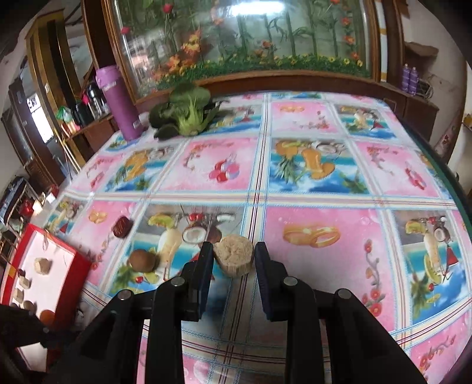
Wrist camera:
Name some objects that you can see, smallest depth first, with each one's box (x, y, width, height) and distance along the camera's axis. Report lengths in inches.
brown round ball: [129, 249, 28, 24]; 5.5 in
dark red date: [113, 216, 20, 22]; 7.2 in
purple thermos bottle: [96, 66, 47, 75]; 11.2 in
green leafy vegetable: [150, 83, 70, 57]; 11.6 in

